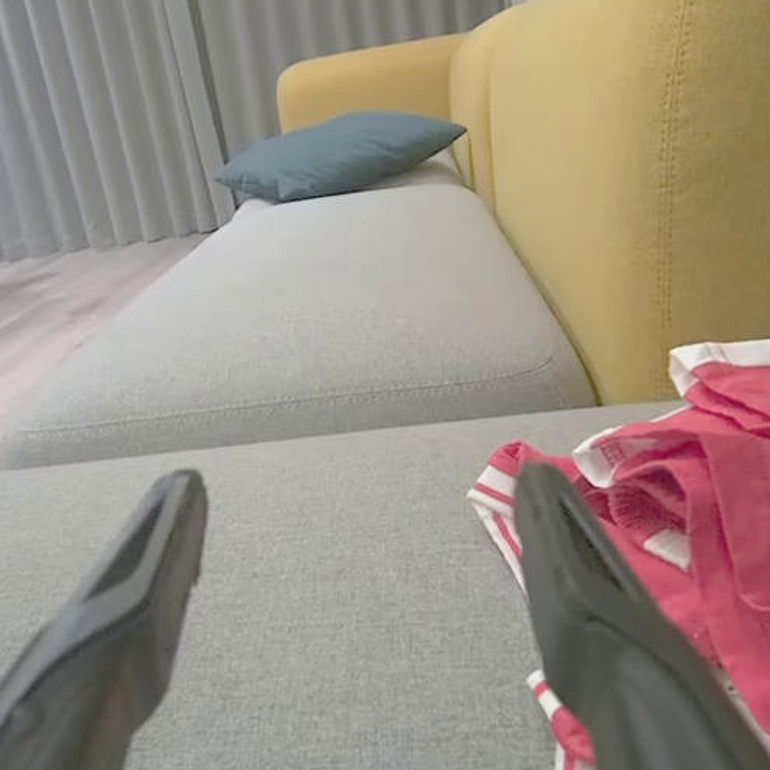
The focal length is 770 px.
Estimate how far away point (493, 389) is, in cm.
65.5
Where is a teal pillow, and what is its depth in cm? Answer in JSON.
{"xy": [338, 156], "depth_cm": 172.2}
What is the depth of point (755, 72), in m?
0.485
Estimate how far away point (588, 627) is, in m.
0.081
